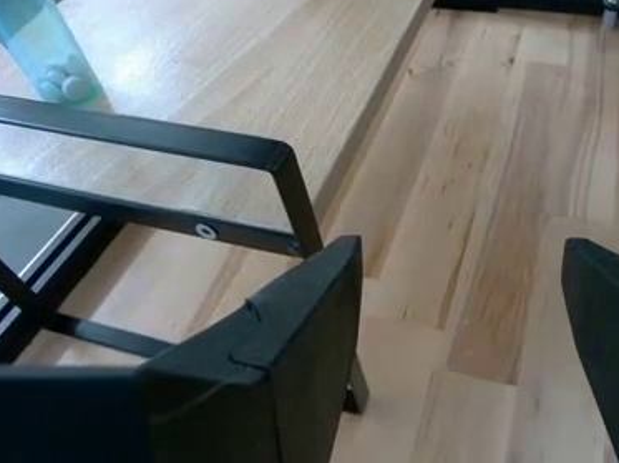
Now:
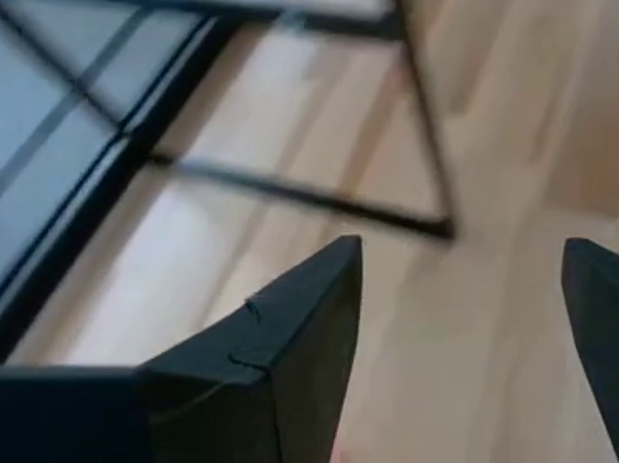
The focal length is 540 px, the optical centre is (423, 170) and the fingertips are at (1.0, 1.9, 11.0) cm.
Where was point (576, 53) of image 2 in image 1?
[478, 217]
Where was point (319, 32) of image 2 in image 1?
[227, 243]
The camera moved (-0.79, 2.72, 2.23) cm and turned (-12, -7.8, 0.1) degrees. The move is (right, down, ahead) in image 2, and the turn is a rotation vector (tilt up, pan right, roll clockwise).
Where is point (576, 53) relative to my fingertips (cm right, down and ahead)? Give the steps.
Match in image 1: (478, 217)
Lens distortion: small
Without the rotation = (478, 217) rotated by (12, 7.8, -0.1) degrees = (554, 103)
Shift in y = 103 - 53 = 50 px
Pixels from centre = 103 - 170 = -67 px
Depth = (focal length × move down - pixels from centre × move ahead) / shift = (540 × 2.72 - (-67) × 2.23) / 50 = (1468.8 - (-149.41)) / 50 = 1618.21 / 50 = 32.4 cm
Right of the camera = (x - centre x) × depth / focal length = (576 - 423) × 32.4 / 540 = 9.2 cm
Down from the camera = (y - centre y) × depth / focal length = (53 - 170) × 32.4 / 540 = -7.0 cm
From the fingertips = (right, down, depth) - fingertips = (9.2, -7.0, 32.4) - (1.0, 1.9, 11.0) = (8.2, -8.9, 21.4) cm
If I closed now, would that point be between the fingertips? no
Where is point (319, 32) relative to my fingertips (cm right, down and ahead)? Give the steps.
Match in image 1: (227, 243)
Lens distortion: small
Without the rotation = (227, 243) rotated by (12, 7.8, -0.1) degrees = (308, 129)
Shift in y = 129 - 32 = 97 px
Pixels from centre = 129 - 170 = -41 px
Depth = (focal length × move down - pixels from centre × move ahead) / shift = (540 × 2.72 - (-41) × 2.23) / 97 = (1468.8 - (-91.43)) / 97 = 1560.23 / 97 = 16.1 cm
Right of the camera = (x - centre x) × depth / focal length = (319 - 423) × 16.1 / 540 = -3.1 cm
Down from the camera = (y - centre y) × depth / focal length = (32 - 170) × 16.1 / 540 = -4.1 cm
From the fingertips = (right, down, depth) - fingertips = (-3.1, -4.1, 16.1) - (1.0, 1.9, 11.0) = (-4.1, -6.0, 5.1) cm
If I closed now, would that point be between the fingertips? no
